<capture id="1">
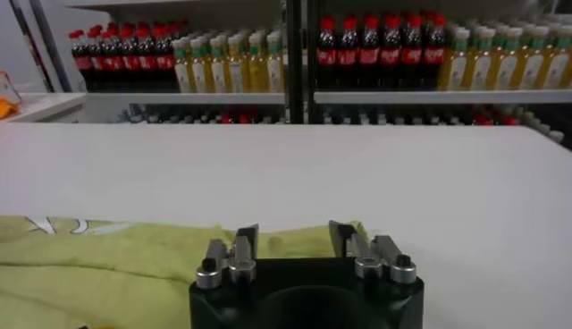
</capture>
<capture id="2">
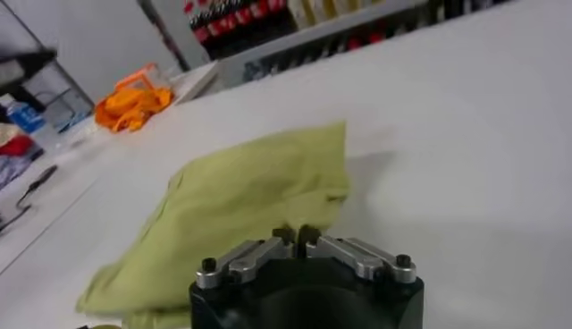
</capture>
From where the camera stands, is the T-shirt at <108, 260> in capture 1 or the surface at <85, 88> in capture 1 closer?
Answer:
T-shirt at <108, 260> in capture 1
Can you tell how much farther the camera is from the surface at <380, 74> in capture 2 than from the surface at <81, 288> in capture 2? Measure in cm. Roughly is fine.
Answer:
8
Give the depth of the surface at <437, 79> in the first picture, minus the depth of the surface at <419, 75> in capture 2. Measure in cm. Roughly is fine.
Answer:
63
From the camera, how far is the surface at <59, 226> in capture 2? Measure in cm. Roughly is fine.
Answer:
50
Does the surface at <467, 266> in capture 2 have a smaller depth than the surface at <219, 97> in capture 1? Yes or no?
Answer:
yes
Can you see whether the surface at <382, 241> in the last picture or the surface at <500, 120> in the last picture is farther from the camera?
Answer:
surface at <500, 120> in the last picture
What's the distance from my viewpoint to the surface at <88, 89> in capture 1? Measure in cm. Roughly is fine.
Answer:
119
